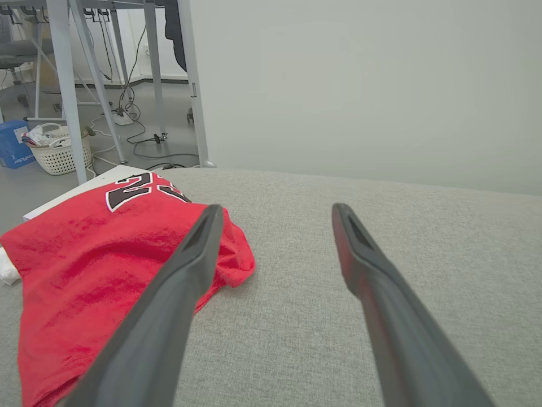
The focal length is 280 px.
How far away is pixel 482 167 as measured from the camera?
613mm

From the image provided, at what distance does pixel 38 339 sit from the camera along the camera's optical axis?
209 mm

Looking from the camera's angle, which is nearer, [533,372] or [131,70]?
[533,372]

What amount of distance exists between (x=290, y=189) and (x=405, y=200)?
6.48 inches

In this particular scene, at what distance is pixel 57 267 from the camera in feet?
0.797

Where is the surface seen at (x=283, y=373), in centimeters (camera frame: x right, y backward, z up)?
(0.9, -20.5, -12.6)

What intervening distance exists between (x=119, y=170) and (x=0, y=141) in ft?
2.635

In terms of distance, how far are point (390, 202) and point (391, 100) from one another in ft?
0.997

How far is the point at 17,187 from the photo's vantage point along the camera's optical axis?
3.705ft

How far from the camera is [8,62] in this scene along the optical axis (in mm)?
1704

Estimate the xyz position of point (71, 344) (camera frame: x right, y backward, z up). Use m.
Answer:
(-0.156, -0.210, -0.111)

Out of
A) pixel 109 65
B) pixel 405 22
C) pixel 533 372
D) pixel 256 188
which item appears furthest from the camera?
pixel 109 65

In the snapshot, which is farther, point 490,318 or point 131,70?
point 131,70

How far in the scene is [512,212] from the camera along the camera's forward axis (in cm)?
37.6

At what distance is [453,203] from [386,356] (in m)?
0.407

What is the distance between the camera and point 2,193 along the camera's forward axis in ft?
3.586

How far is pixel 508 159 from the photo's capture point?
0.593 metres

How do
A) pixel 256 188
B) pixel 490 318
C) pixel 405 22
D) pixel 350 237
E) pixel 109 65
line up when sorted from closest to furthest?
pixel 350 237 → pixel 490 318 → pixel 256 188 → pixel 405 22 → pixel 109 65

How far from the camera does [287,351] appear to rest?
0.218m

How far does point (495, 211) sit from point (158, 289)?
0.457 metres

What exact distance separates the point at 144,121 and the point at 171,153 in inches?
22.98

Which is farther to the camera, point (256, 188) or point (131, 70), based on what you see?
point (131, 70)

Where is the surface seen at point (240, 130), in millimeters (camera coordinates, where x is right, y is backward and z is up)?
(-77, -699, 187)
